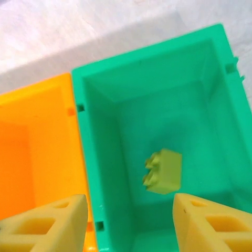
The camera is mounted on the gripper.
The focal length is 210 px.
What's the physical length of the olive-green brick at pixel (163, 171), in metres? 0.042
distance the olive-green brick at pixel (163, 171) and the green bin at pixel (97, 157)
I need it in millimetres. 57
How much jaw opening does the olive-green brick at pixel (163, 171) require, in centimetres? 2.9
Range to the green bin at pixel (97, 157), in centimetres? 15.5
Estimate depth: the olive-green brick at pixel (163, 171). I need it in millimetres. 172
